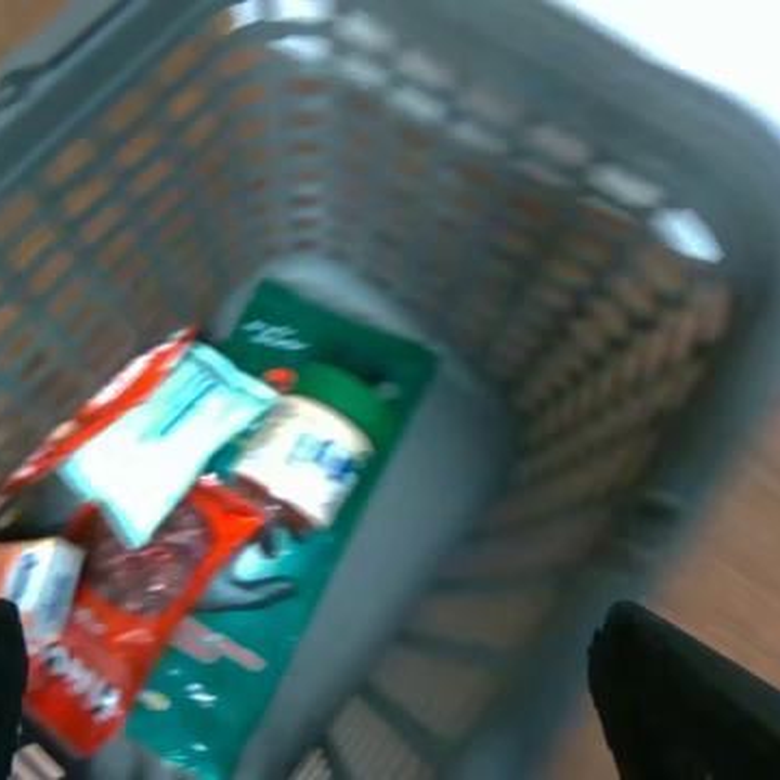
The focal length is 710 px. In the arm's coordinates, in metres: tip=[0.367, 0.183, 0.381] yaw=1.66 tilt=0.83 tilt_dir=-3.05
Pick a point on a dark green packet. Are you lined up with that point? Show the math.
Dark green packet: pixel (215, 681)
Going straight down, the gripper lands at: (301, 663)
Error right in the picture: about -0.050 m
Error up in the picture: about -0.011 m
Picture right, in the arm's axes = (cos(yaw), sin(yaw)) = (cos(1.66), sin(1.66)) = (-0.089, 0.996)
Picture up, in the arm's axes = (-sin(yaw), cos(yaw)) = (-0.996, -0.089)
Move = error right * picture right + error up * picture up = -0.050 * (-0.089, 0.996) + (-0.011) * (-0.996, -0.089) = (0.015, -0.049) m
Target = tip + move = (0.367, 0.183) + (0.015, -0.049) = (0.382, 0.134) m
Length of the move = sqrt(0.015^2 + (-0.049)^2) = 0.051 m
Lined up (within 0.02 m)? 0.051 >= 0.02, so no
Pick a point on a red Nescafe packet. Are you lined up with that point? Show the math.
Red Nescafe packet: pixel (141, 583)
Going straight down, the gripper lands at: (301, 663)
Error right in the picture: about -0.095 m
Error up in the picture: about 0.043 m
Picture right, in the arm's axes = (cos(yaw), sin(yaw)) = (cos(1.66), sin(1.66)) = (-0.089, 0.996)
Picture up, in the arm's axes = (-sin(yaw), cos(yaw)) = (-0.996, -0.089)
Move = error right * picture right + error up * picture up = -0.095 * (-0.089, 0.996) + 0.043 * (-0.996, -0.089) = (-0.034, -0.098) m
Target = tip + move = (0.367, 0.183) + (-0.034, -0.098) = (0.333, 0.085) m
Length of the move = sqrt((-0.034)^2 + (-0.098)^2) = 0.104 m
Lined up (within 0.02 m)? 0.104 >= 0.02, so no
